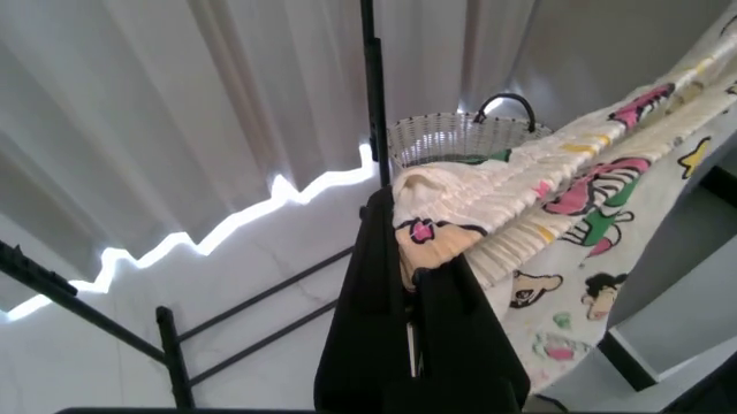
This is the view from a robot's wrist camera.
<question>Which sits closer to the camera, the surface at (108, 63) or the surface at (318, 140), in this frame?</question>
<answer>surface at (108, 63)</answer>
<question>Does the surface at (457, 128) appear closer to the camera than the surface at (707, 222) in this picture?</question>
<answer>Yes.</answer>
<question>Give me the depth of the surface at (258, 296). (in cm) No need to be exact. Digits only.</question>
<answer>117</answer>
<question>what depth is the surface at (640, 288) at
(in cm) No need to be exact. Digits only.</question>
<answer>113</answer>
